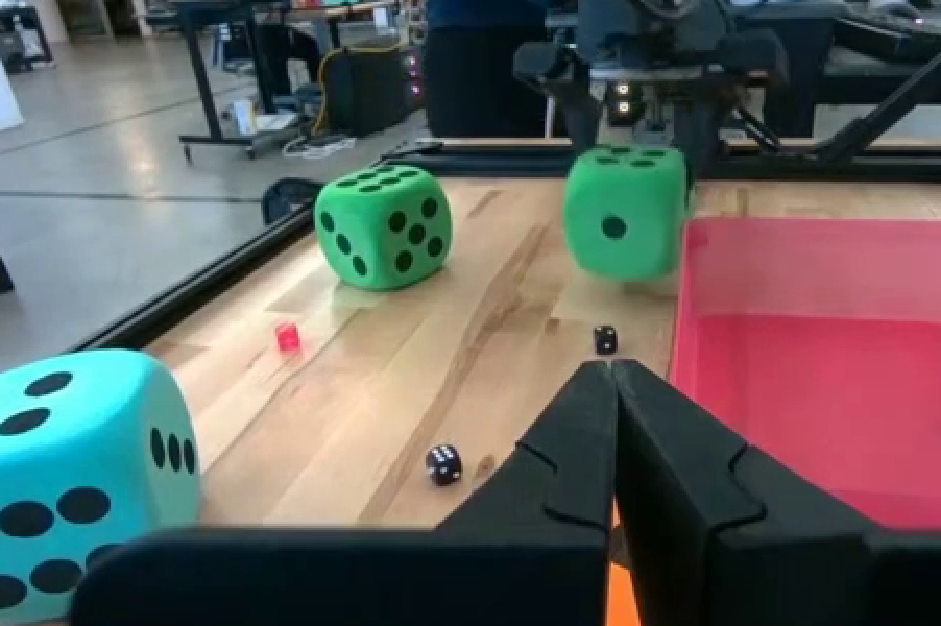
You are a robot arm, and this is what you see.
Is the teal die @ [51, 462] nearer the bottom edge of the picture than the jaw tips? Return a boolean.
True
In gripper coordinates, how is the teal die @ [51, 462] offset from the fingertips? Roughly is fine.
0.19 m left / 0.09 m down / 0.11 m forward
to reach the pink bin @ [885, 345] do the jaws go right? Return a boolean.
True
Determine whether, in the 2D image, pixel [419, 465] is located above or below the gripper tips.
Below
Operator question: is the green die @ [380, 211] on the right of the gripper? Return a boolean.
False
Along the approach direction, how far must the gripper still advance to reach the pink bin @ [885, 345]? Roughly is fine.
Approx. 0.28 m
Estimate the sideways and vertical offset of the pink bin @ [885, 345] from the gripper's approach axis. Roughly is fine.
0.20 m right / 0.13 m down
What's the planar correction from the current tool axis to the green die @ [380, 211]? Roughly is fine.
0.14 m left / 0.08 m down
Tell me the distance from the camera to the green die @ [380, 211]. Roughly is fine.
Approx. 0.50 m
